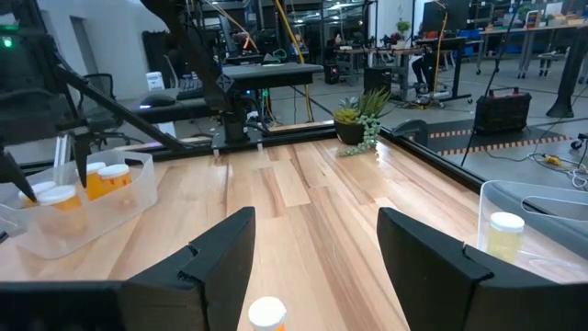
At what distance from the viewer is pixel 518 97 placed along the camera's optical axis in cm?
298.9

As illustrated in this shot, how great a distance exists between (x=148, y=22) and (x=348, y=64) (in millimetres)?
3089

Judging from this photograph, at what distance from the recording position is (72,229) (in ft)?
1.324

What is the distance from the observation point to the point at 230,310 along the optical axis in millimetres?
76

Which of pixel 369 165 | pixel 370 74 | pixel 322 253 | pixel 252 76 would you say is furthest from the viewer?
pixel 370 74

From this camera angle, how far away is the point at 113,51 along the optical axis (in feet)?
14.607

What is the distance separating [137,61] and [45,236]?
4.920 m

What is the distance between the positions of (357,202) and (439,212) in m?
0.117

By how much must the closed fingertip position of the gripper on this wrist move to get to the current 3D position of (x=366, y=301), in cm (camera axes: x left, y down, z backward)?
(-6.2, 11.3, -18.1)

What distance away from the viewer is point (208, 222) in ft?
1.452

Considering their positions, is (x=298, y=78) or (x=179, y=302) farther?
(x=298, y=78)

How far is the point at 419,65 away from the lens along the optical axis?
409.9 centimetres

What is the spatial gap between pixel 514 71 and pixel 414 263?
6.117m

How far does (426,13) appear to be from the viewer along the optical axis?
3.804 meters

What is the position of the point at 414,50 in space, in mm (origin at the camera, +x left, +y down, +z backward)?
(-1541, -1462, -3699)

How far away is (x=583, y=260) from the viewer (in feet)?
1.043

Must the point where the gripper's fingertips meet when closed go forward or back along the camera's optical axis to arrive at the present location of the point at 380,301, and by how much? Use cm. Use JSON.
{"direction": "forward", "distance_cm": 18.0}

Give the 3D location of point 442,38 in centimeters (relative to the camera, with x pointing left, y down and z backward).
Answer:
(-190.1, -162.4, -371.8)

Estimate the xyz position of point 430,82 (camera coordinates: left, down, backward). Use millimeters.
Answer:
(-1928, -1175, -4109)

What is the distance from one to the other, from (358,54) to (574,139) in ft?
9.316

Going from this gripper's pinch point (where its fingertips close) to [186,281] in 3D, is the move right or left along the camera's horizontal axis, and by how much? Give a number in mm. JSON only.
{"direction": "left", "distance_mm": 30}

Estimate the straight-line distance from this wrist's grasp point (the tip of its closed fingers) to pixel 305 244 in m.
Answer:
0.282

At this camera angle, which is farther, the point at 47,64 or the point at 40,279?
the point at 47,64

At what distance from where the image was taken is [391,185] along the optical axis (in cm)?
51.3

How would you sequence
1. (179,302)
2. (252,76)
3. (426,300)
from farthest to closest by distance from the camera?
(252,76), (426,300), (179,302)

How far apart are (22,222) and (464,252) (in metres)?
0.503

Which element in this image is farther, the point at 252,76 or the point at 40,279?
the point at 252,76
